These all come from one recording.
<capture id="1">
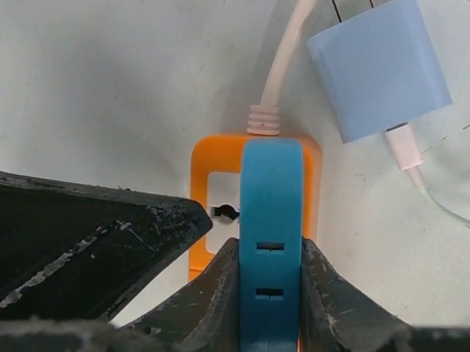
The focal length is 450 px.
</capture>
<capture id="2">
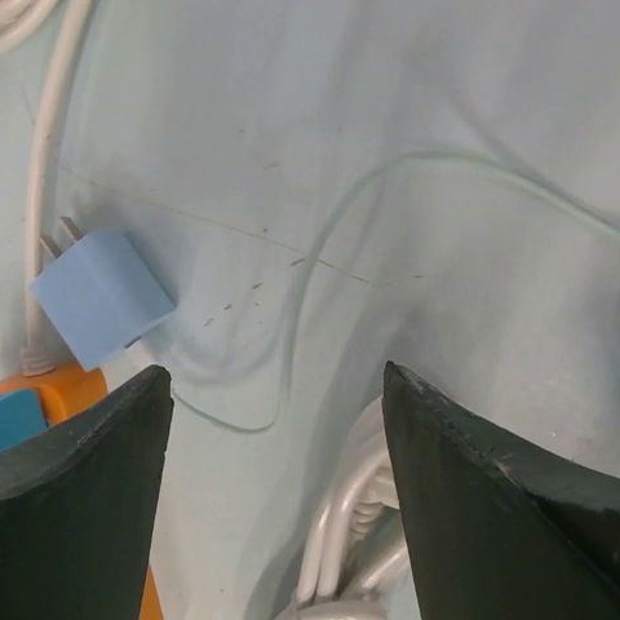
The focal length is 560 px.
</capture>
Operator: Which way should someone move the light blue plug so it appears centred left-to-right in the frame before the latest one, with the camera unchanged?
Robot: left
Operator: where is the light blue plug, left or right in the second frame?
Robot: left
